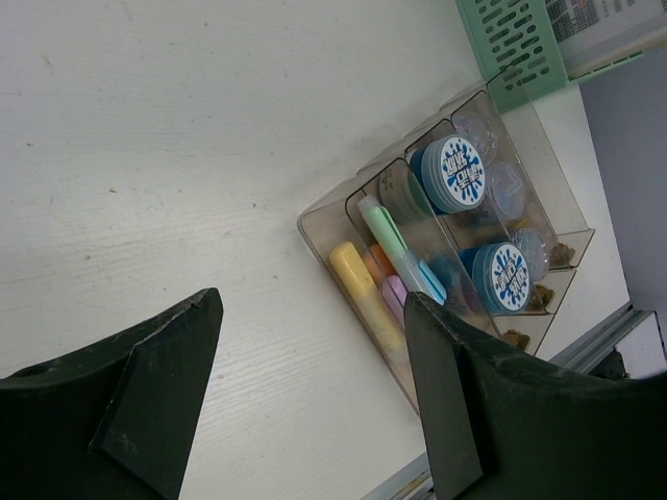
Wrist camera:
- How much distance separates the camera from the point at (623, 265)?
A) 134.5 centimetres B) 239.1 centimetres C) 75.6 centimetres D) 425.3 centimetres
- C) 75.6 centimetres
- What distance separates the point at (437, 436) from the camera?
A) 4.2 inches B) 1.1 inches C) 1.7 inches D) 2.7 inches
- A) 4.2 inches
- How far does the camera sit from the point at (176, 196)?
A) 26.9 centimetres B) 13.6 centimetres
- A) 26.9 centimetres
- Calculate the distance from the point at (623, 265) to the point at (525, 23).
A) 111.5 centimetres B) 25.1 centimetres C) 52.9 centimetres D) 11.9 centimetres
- C) 52.9 centimetres
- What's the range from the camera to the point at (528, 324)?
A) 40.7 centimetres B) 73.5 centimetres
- A) 40.7 centimetres
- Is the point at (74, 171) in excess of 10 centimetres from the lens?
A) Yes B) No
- A) Yes
